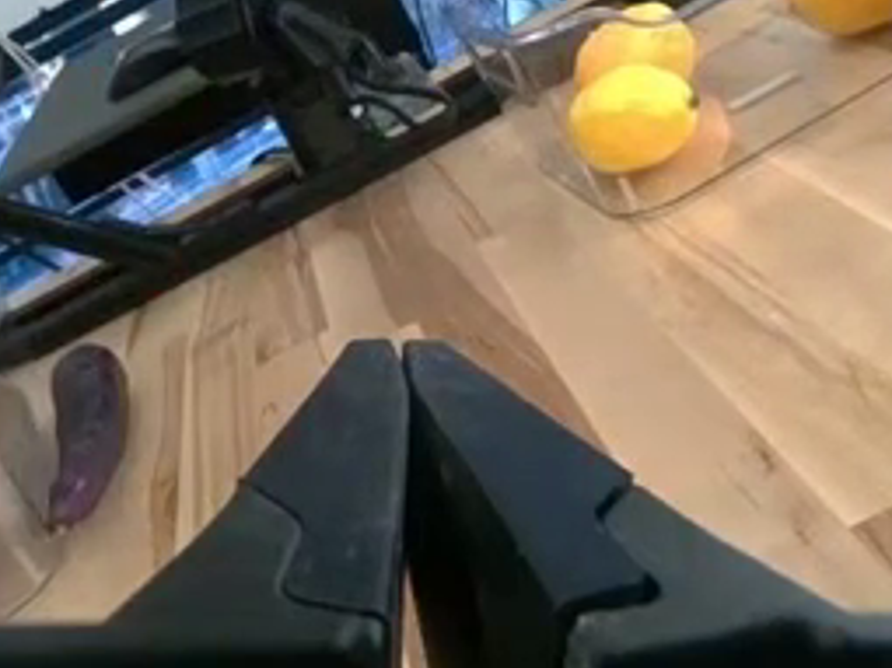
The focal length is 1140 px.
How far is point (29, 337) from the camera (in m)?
0.788
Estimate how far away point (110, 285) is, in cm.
79.8
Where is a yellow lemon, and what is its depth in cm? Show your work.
Location: (631, 117)
Endpoints: (576, 146), (691, 88)
Apparent span = √((691 - 576)² + (146 - 88)²) = 129 px
True span ≈ 6.1 cm
Depth = focal length × true span / apparent span = 1140 × 6.1 / 129 = 53.9 cm
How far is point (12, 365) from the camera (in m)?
0.791
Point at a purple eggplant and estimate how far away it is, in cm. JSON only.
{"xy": [89, 368], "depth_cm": 63.6}
